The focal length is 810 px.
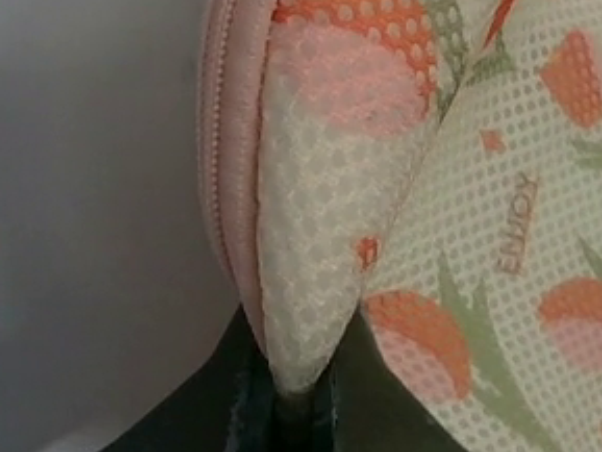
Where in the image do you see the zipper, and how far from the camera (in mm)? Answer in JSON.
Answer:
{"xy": [228, 73], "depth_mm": 108}

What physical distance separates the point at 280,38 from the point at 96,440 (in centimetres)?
10.0

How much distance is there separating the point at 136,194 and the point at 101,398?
0.042m

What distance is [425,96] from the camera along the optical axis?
0.390 ft

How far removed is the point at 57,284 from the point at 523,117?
10.8cm

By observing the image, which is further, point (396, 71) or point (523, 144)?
point (523, 144)

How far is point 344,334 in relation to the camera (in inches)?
4.57

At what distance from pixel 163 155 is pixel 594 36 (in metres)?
0.111

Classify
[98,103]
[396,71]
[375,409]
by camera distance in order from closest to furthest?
1. [375,409]
2. [396,71]
3. [98,103]

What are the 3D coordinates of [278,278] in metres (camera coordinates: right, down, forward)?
(-0.003, 0.007, 0.106)

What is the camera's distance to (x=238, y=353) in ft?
0.367

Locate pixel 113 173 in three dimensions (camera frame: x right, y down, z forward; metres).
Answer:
(-0.039, -0.011, 0.172)

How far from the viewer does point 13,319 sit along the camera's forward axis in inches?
6.30

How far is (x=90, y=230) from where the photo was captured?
169mm

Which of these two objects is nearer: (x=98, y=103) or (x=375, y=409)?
(x=375, y=409)

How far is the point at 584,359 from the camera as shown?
0.622 ft

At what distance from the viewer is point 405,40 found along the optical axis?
4.59 inches

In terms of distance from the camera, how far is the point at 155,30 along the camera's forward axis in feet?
0.580
